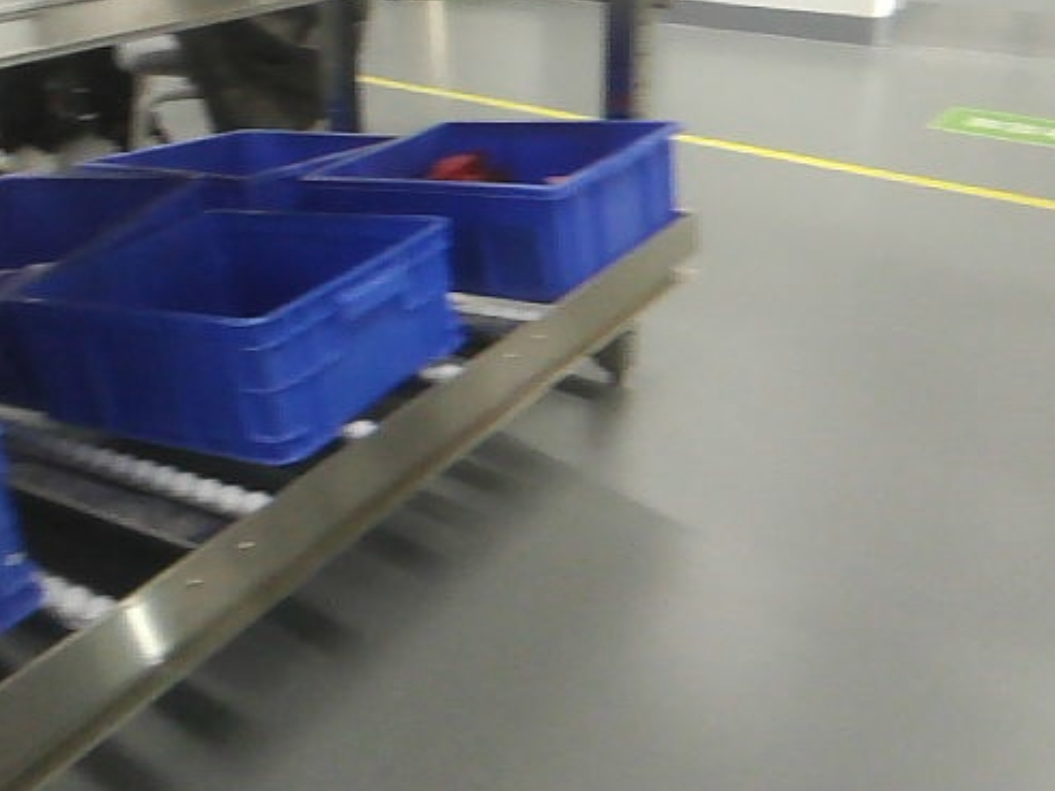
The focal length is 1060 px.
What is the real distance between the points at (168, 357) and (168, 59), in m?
1.514
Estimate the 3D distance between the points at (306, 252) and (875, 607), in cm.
87.9
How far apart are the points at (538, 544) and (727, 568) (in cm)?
26.6
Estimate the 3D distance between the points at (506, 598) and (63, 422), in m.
0.593
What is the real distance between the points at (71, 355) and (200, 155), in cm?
88.0
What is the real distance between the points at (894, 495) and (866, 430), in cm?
18.1
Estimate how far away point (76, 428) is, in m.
1.249
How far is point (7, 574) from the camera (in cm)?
86.9
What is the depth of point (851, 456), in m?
1.654
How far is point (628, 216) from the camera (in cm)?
148.4
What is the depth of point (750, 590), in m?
1.390
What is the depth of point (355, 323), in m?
1.126
